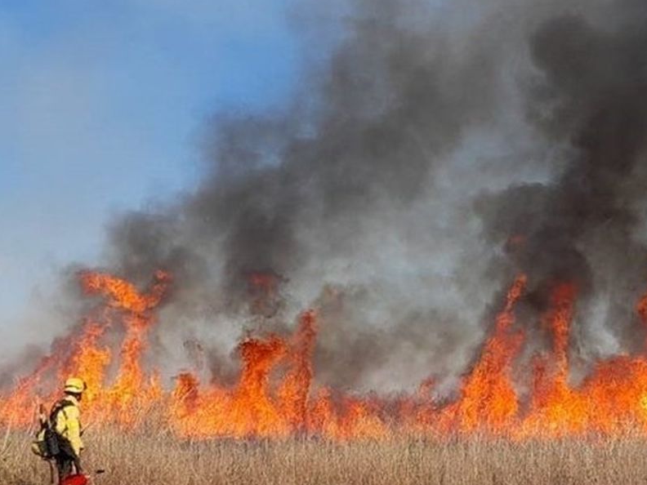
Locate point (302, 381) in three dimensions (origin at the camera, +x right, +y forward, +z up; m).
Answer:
(-0.56, 22.36, -3.82)

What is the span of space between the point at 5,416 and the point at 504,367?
12.1 m

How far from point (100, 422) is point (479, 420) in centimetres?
885

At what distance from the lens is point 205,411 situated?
67.7ft

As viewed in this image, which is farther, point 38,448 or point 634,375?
point 634,375

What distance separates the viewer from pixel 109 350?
21404 millimetres

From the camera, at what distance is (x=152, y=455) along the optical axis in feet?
40.9

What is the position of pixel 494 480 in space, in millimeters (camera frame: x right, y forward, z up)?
(2110, 9895, -2942)

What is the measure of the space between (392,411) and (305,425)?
88.7 inches

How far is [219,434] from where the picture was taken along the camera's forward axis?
63.2ft

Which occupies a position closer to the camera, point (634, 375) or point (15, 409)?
point (15, 409)

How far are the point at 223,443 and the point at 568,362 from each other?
31.8ft

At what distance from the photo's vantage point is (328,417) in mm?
21186

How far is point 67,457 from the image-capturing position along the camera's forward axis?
369 inches

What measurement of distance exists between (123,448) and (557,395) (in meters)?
11.2

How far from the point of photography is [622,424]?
14.3m

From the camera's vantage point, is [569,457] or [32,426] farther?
[32,426]

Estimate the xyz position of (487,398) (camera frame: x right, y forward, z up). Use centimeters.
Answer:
(415, 2046, -395)

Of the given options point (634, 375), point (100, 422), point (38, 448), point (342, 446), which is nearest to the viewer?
point (38, 448)

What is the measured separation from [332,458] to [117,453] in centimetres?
351

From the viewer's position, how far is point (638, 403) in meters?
18.5

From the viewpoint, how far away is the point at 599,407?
1900cm

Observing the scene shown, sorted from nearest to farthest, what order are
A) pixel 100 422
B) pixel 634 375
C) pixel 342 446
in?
pixel 342 446, pixel 100 422, pixel 634 375
